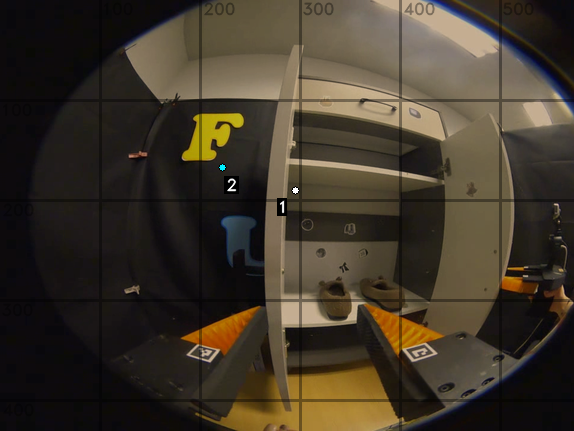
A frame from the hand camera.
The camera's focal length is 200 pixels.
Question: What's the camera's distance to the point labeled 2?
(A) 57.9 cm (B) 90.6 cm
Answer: B

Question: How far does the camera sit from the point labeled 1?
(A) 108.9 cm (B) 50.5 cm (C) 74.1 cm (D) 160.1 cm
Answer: C

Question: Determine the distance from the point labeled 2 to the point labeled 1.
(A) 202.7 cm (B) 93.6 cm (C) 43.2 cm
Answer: C

